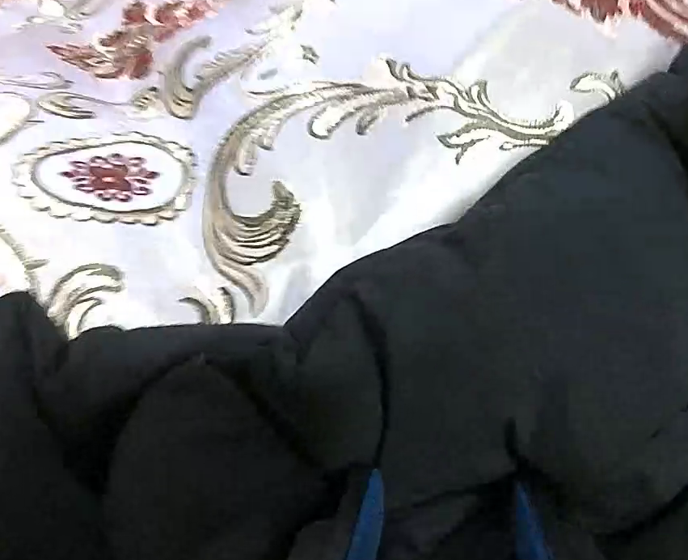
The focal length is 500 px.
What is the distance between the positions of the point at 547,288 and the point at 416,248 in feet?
0.094

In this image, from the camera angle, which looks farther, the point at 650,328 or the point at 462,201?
the point at 462,201

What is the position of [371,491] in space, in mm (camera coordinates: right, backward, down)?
(4, -88, 39)

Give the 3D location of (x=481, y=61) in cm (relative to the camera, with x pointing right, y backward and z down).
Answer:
(4.9, -17.6, -8.6)

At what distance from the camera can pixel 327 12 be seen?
21.3 centimetres

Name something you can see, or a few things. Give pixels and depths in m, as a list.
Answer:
- black padded coat (517, 328): 0.092 m

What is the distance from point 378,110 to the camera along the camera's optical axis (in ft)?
0.587

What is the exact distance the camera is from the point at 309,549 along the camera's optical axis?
76 mm

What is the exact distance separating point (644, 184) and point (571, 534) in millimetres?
79

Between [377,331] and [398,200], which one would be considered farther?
[398,200]

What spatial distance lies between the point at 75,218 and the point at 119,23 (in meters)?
0.261

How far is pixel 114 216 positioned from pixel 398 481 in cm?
15.8

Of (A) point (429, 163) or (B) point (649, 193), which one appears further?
(A) point (429, 163)

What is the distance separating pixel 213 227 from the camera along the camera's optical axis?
0.191m

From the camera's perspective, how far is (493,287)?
95 mm

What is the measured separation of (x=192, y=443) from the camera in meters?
0.095

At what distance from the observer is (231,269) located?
0.183 m

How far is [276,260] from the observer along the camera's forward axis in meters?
0.176
